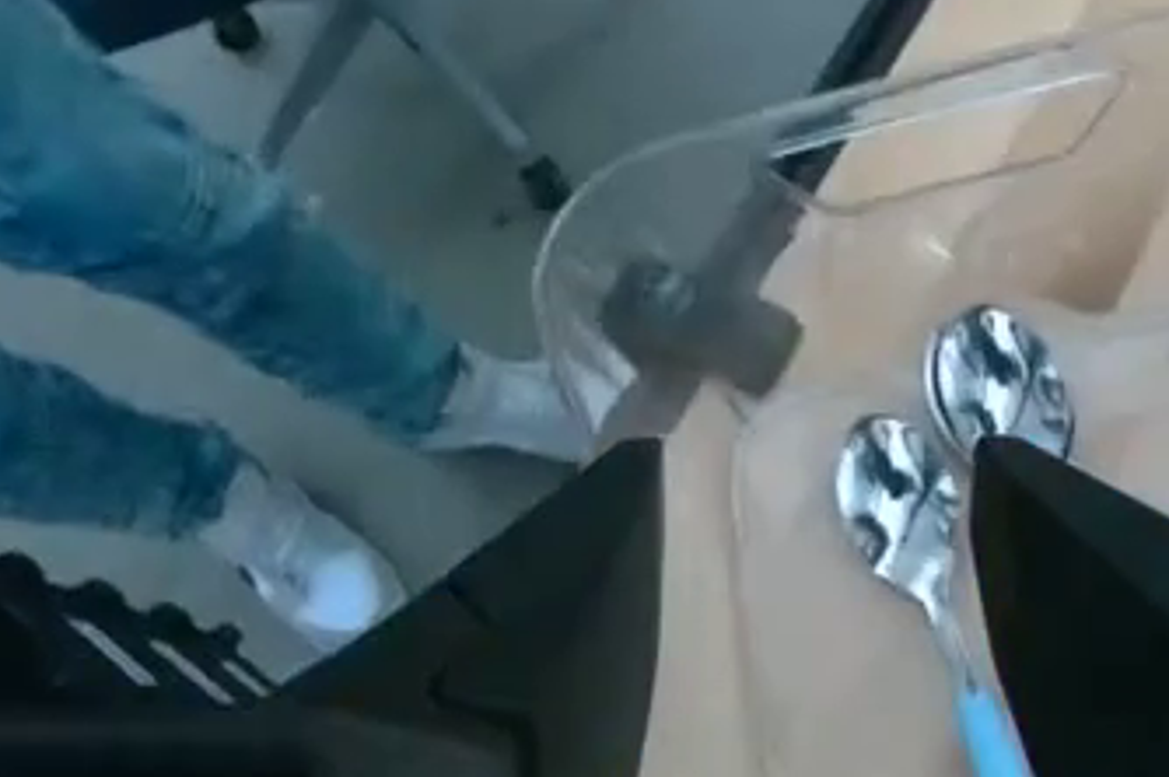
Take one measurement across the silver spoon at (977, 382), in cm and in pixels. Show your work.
Real size ≈ 3.3 cm
Edges: (925, 384), (1061, 380)
Size in pixels = √((1061 - 925)² + (384 - 380)²) = 136 px
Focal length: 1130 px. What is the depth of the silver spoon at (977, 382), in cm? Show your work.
Distance from the camera = focal length × real size / size in pixels = 1130 × 3.3 / 136 = 27.4 cm
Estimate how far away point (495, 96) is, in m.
1.375
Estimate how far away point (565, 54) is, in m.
1.523
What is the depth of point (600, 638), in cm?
7.4
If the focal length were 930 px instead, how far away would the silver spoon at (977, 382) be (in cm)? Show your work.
Distance from the camera = focal length × real size / size in pixels = 930 × 3.3 / 136 = 22.6 cm
